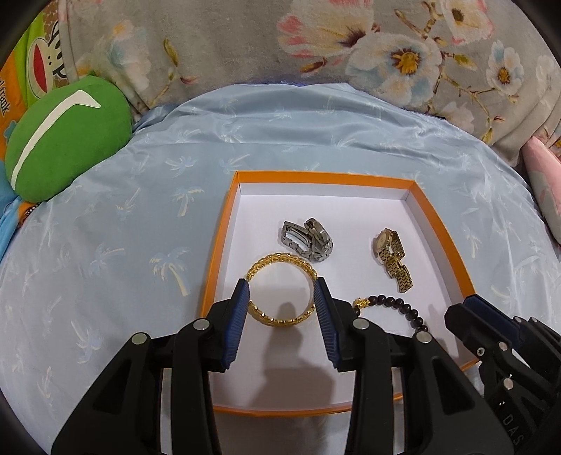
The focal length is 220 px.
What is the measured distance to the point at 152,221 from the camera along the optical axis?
20.6 centimetres

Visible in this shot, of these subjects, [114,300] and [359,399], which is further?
[114,300]

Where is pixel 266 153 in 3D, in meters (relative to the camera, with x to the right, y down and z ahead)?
(-0.020, -0.107, 0.297)

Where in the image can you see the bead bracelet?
(393, 305)

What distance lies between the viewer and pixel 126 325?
12.7cm

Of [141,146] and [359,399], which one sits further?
[141,146]

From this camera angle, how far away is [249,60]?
32.5 cm

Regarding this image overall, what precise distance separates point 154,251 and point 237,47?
1.271ft

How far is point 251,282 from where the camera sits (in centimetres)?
16.3

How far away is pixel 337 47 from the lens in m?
0.291

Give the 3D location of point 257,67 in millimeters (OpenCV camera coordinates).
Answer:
(-47, -318, 341)

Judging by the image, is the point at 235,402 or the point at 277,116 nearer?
the point at 235,402

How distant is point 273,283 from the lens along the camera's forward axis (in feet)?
0.534

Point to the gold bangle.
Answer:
(281, 291)

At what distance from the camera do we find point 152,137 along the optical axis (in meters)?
0.308

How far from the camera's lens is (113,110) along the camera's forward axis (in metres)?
0.306

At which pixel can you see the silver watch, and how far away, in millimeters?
(309,240), 181 millimeters

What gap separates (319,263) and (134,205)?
0.741ft

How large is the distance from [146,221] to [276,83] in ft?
1.178

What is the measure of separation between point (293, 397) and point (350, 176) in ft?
0.677

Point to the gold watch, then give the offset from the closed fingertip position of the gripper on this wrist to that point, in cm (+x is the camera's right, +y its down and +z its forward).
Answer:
(391, 257), offset (9.6, -0.9, 3.7)

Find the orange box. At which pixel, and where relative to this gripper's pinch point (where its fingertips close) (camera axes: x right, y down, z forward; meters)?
(218, 252), offset (-0.046, -0.016, 0.023)
